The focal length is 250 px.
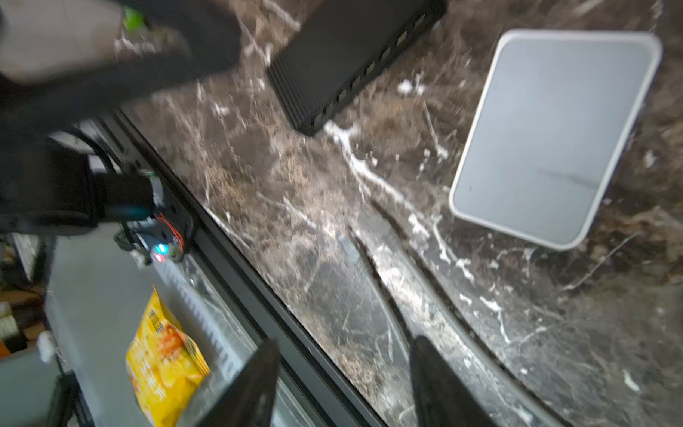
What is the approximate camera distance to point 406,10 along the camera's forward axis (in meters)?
0.165

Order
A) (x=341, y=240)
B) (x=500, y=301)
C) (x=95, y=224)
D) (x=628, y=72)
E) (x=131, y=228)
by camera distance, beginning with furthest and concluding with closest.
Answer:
1. (x=131, y=228)
2. (x=95, y=224)
3. (x=341, y=240)
4. (x=500, y=301)
5. (x=628, y=72)

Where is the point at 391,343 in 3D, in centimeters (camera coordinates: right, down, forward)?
(4.0, 9.8, 20.4)

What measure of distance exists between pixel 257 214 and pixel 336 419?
198mm

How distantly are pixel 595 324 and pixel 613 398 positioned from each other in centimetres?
3.9

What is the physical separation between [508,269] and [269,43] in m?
0.287

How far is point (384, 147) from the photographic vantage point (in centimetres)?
20.2

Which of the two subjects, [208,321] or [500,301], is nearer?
[500,301]

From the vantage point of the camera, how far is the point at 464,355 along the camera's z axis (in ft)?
0.584

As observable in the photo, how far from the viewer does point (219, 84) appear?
0.298 metres

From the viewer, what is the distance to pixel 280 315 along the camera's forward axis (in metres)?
0.258

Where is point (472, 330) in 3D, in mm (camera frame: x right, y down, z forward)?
(91, 76, 175)

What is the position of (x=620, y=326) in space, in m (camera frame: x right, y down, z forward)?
(0.156, 0.059, 0.139)

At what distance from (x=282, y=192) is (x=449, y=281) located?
0.170 meters

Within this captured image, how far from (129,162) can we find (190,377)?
0.296m

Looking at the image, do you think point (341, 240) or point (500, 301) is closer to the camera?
point (500, 301)

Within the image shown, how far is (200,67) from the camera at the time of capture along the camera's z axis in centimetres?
7.8

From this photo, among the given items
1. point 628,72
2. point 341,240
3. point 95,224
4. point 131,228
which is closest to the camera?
point 628,72

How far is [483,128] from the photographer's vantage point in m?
0.149

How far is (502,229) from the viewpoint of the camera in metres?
0.146

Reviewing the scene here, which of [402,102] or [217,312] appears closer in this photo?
[402,102]

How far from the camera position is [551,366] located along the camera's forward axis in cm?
15.4

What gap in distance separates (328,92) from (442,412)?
19.2cm
